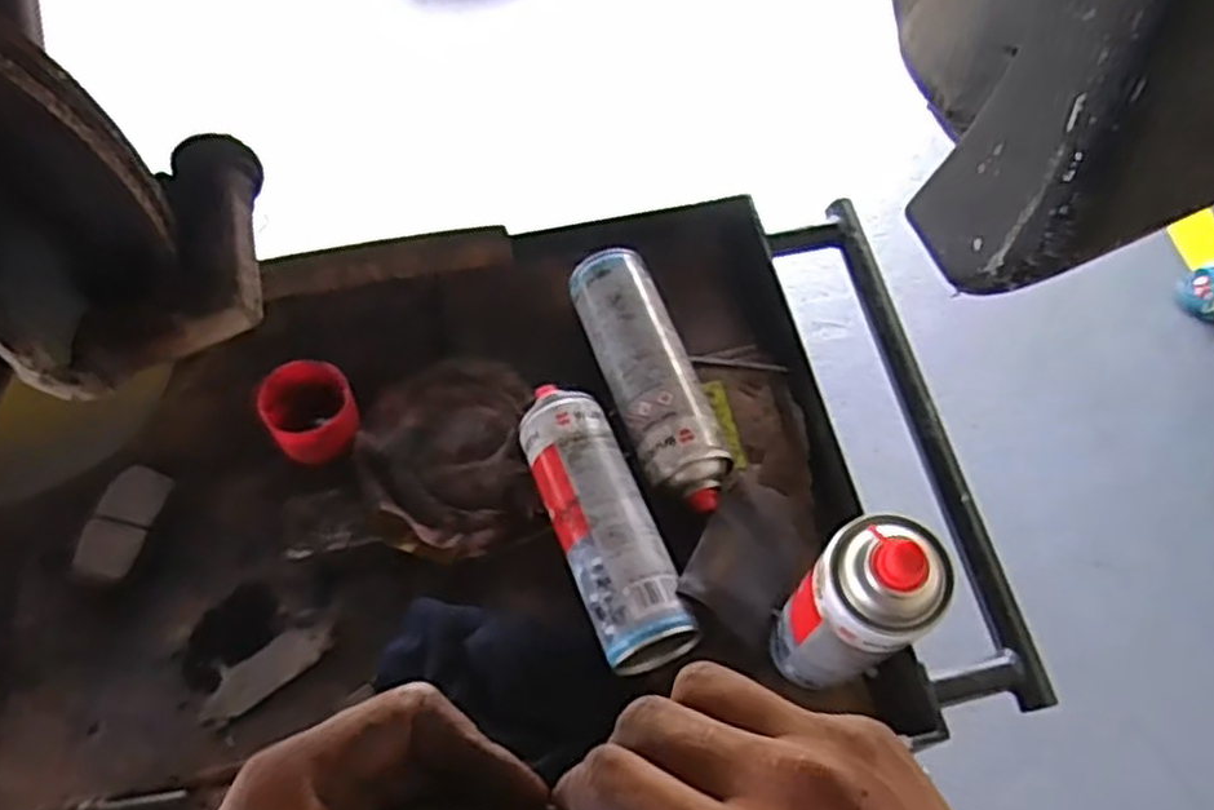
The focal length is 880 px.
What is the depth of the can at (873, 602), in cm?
50.1
